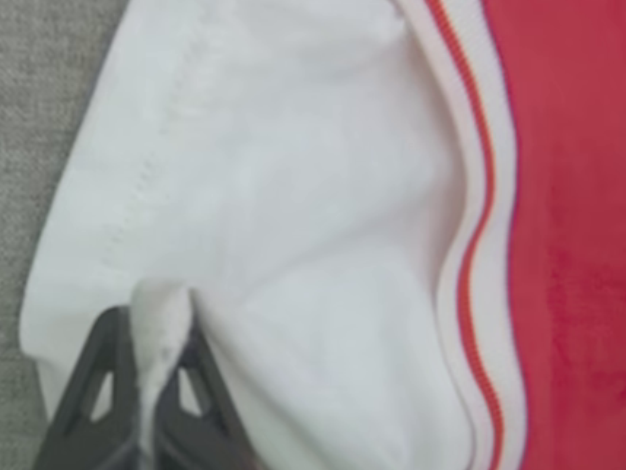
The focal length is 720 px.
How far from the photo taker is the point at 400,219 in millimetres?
150

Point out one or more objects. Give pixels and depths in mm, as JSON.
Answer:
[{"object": "white sleeve", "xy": [269, 202], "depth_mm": 134}]

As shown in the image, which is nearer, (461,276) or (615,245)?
(461,276)

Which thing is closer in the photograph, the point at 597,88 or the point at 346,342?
the point at 346,342

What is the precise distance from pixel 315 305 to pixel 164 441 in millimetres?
66

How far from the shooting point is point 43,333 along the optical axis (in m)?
0.12

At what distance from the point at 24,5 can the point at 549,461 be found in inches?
5.68

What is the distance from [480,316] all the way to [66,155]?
88 millimetres

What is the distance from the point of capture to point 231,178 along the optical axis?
0.13 m

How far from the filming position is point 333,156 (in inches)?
5.50

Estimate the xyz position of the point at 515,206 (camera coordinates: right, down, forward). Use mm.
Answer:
(39, -5, 160)

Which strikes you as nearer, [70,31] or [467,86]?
[70,31]

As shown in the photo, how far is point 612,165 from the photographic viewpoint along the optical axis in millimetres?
181

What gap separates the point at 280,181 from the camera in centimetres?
13.5

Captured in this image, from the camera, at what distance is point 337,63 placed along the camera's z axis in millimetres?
138

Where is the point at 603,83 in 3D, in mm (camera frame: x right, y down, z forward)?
(62, -33, 182)

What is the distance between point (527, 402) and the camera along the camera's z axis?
16.5 centimetres

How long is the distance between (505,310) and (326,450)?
0.05 metres
